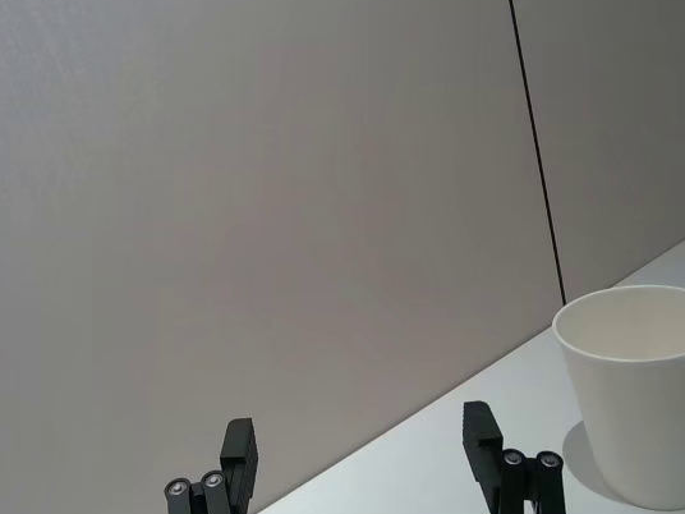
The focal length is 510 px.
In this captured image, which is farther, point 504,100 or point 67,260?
point 504,100

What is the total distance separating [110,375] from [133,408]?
29mm

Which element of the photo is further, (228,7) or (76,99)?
(228,7)

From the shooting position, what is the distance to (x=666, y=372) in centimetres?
25.4

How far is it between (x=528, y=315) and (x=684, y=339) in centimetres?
20.5

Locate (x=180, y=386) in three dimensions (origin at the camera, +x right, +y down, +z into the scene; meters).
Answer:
(-0.113, 0.091, 0.350)

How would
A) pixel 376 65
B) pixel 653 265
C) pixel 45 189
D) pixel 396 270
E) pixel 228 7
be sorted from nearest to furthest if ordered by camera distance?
pixel 45 189
pixel 228 7
pixel 376 65
pixel 396 270
pixel 653 265

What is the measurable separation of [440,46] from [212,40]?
187mm

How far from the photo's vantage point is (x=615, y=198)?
21.17 inches

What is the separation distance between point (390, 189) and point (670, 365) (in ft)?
0.75

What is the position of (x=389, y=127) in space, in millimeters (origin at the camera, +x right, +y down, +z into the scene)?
(37, -103, 400)

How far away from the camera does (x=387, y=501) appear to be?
35.8 centimetres

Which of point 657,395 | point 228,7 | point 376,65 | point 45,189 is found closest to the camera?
point 657,395

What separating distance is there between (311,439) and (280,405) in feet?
0.14

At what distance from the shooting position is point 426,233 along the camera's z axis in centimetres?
43.1

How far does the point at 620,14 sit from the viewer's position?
0.50 m

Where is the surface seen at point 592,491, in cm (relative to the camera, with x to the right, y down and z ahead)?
(16.0, 15.0, 32.0)

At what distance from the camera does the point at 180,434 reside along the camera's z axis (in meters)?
0.35

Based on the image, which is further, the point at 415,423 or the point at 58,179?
the point at 415,423

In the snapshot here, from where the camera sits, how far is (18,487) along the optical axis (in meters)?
0.31

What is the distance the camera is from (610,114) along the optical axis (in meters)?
0.52

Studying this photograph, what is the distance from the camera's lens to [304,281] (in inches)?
15.12

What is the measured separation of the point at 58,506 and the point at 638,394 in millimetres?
357
